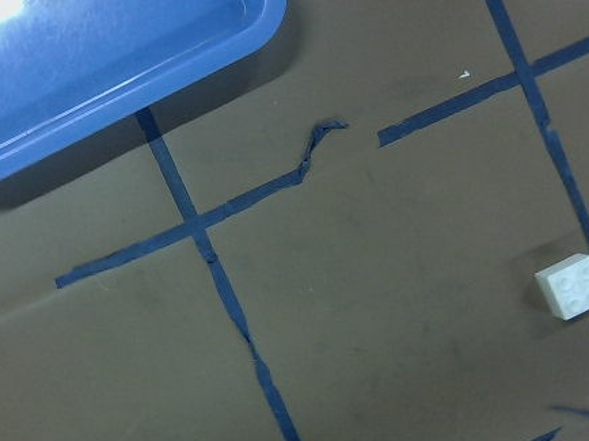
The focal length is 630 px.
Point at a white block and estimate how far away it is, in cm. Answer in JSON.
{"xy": [572, 282], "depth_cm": 40.5}
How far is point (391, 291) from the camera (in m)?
0.429
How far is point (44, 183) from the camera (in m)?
0.422
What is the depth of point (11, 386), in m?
0.435
